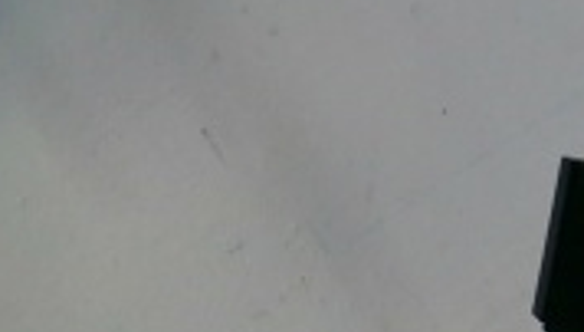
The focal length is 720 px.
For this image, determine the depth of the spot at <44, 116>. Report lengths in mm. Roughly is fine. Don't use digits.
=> Two hundred forty-seven millimetres
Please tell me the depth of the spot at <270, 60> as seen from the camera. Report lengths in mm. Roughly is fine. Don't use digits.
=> Two hundred fifty-eight millimetres
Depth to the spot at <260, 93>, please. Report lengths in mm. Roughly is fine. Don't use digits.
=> Two hundred sixty millimetres
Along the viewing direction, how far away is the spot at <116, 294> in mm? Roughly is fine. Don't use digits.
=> Two hundred sixty-six millimetres
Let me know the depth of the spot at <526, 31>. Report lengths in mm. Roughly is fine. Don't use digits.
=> Two hundred seventy-four millimetres
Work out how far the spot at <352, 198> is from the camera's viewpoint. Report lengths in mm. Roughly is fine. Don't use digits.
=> Two hundred seventy-five millimetres
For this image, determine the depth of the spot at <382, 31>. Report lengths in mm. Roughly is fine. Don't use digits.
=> Two hundred sixty-four millimetres
